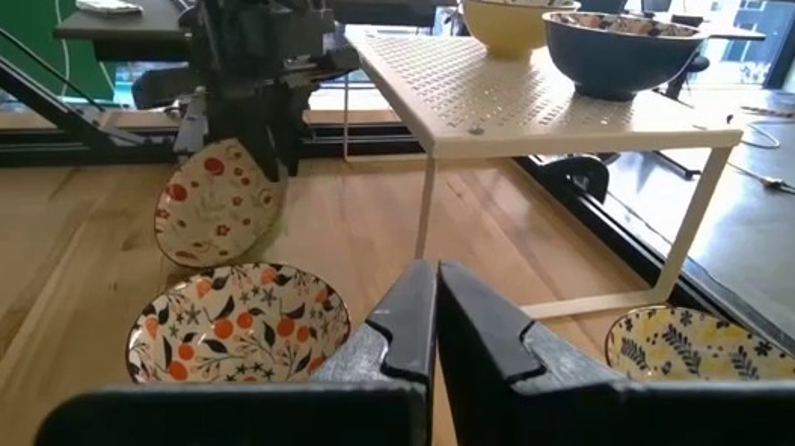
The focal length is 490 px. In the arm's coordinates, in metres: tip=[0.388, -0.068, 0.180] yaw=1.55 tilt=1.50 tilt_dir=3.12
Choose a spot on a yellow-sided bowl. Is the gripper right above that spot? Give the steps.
Yellow-sided bowl: at (501, 14)
Going straight down, the gripper lands: below the image
Offset right in the image ≈ 0.088 m
Offset up in the image ≈ 0.400 m
Image right, in the arm's axes = (cos(yaw), sin(yaw)) = (cos(1.55), sin(1.55)) = (0.021, 1.000)
Image up, in the arm's axes = (-sin(yaw), cos(yaw)) = (-1.000, 0.021)
Move = offset right * image right + offset up * image up = 0.088 * (0.021, 1.000) + 0.400 * (-1.000, 0.021) = (-0.398, 0.096) m
Target = tip + move = (0.388, -0.068) + (-0.398, 0.096) = (-0.010, 0.028) m
Distance to move = sqrt((-0.398)^2 + 0.096^2) = 0.409 m
Lined up (within 0.02 m)? 0.409 >= 0.02, so no
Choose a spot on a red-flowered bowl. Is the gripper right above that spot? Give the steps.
Red-flowered bowl: at (221, 201)
Going straight down, the gripper lands: below the image
Offset right in the image ≈ -0.155 m
Offset up in the image ≈ 0.291 m
Image right, in the arm's axes = (cos(yaw), sin(yaw)) = (cos(1.55), sin(1.55)) = (0.021, 1.000)
Image up, in the arm's axes = (-sin(yaw), cos(yaw)) = (-1.000, 0.021)
Move = offset right * image right + offset up * image up = -0.155 * (0.021, 1.000) + 0.291 * (-1.000, 0.021) = (-0.294, -0.149) m
Target = tip + move = (0.388, -0.068) + (-0.294, -0.149) = (0.094, -0.217) m
Distance to move = sqrt((-0.294)^2 + (-0.149)^2) = 0.330 m
Lined up (within 0.02 m)? 0.330 >= 0.02, so no
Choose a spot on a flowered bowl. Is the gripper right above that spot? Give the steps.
Flowered bowl: at (670, 344)
Going straight down, the gripper lands: below the image
Offset right in the image ≈ 0.177 m
Offset up in the image ≈ 0.157 m
Image right, in the arm's axes = (cos(yaw), sin(yaw)) = (cos(1.55), sin(1.55)) = (0.021, 1.000)
Image up, in the arm's axes = (-sin(yaw), cos(yaw)) = (-1.000, 0.021)
Move = offset right * image right + offset up * image up = 0.177 * (0.021, 1.000) + 0.157 * (-1.000, 0.021) = (-0.153, 0.180) m
Target = tip + move = (0.388, -0.068) + (-0.153, 0.180) = (0.235, 0.112) m
Distance to move = sqrt((-0.153)^2 + 0.180^2) = 0.236 m
Lined up (within 0.02 m)? 0.236 >= 0.02, so no
